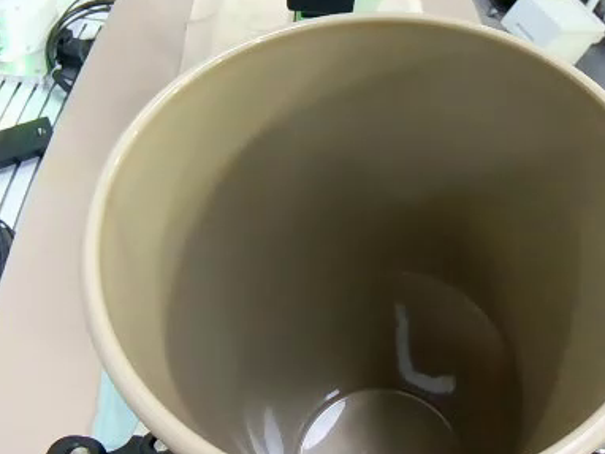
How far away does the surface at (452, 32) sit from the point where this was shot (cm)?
11.0 centimetres
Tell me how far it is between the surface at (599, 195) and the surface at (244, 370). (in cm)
9.6 centimetres
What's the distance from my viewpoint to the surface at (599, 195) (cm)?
9.9 centimetres
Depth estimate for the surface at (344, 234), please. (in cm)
14.8 centimetres
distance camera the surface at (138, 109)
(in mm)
626 millimetres
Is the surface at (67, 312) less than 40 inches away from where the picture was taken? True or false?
true
